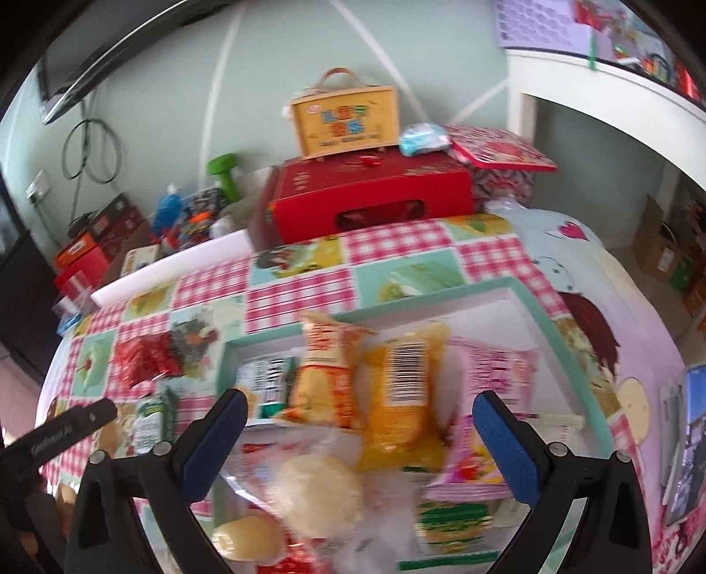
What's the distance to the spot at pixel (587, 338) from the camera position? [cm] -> around 19.7 centimeters
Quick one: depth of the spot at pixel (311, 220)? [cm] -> around 40.6 centimeters
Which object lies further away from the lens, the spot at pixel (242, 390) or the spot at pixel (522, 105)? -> the spot at pixel (522, 105)
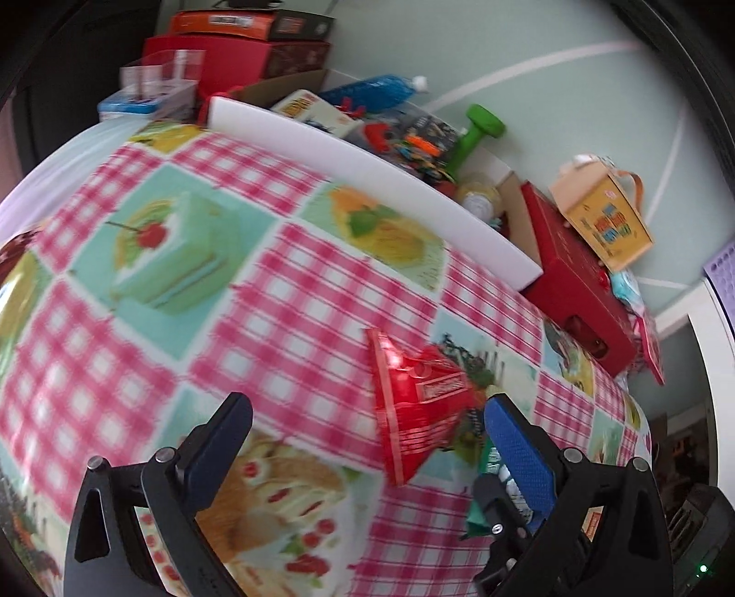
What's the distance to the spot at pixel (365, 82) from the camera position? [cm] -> around 32.3 centimeters
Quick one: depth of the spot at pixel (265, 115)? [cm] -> around 19.8 centimeters
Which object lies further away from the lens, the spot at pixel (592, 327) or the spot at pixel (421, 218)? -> the spot at pixel (592, 327)
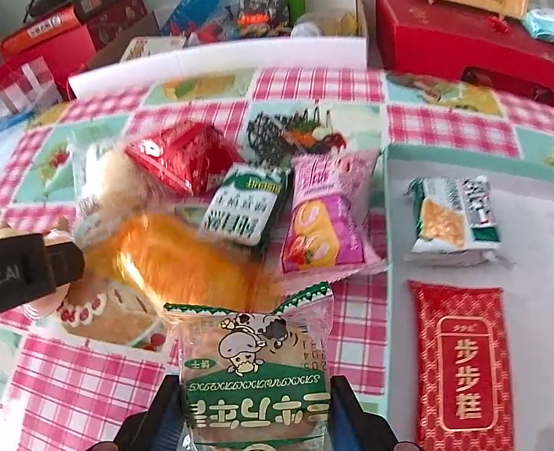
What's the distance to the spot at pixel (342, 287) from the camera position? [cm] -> around 20.1 centimeters
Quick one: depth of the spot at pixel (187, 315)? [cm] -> around 11.3 centimeters
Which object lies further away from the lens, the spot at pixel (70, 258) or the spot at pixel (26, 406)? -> the spot at pixel (26, 406)
